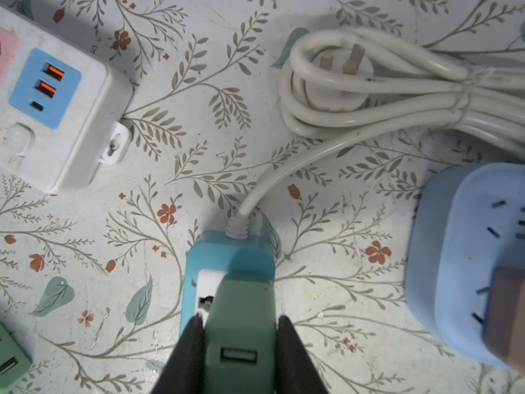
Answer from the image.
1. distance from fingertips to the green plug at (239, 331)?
1.7 cm.
